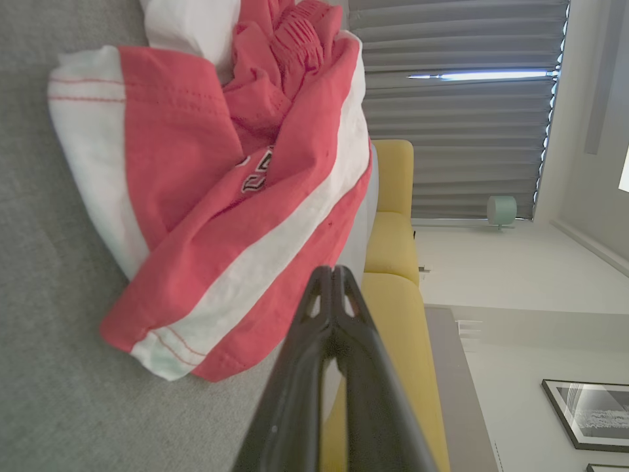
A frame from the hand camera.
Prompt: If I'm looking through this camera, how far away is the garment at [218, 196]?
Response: Seen from the camera, the garment at [218, 196] lies at a depth of 125 millimetres.

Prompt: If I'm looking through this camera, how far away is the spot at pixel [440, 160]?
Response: Seen from the camera, the spot at pixel [440, 160] lies at a depth of 3446 millimetres.

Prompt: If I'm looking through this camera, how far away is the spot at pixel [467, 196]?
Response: Seen from the camera, the spot at pixel [467, 196] lies at a depth of 3507 millimetres.

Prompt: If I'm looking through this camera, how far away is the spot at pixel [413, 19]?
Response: Seen from the camera, the spot at pixel [413, 19] lies at a depth of 3075 millimetres.

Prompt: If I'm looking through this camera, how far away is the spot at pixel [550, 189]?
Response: Seen from the camera, the spot at pixel [550, 189] lies at a depth of 3261 millimetres.

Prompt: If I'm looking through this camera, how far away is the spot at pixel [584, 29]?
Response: Seen from the camera, the spot at pixel [584, 29] lies at a depth of 2752 millimetres.

